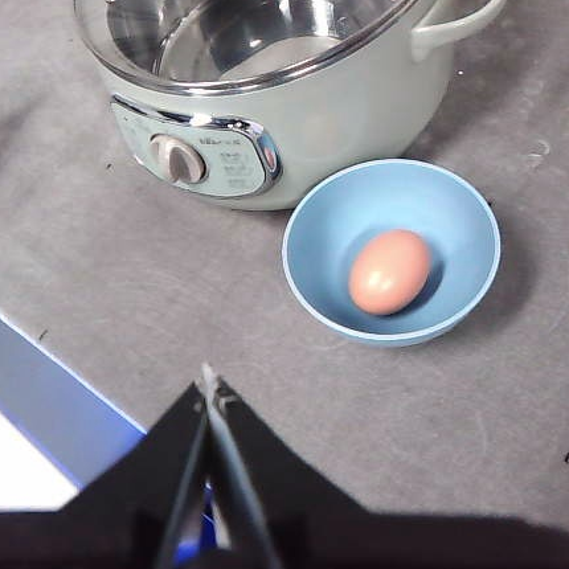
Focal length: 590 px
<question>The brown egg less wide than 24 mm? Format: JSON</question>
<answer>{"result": false}</answer>
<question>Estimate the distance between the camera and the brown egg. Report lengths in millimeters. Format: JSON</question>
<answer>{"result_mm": 355}</answer>
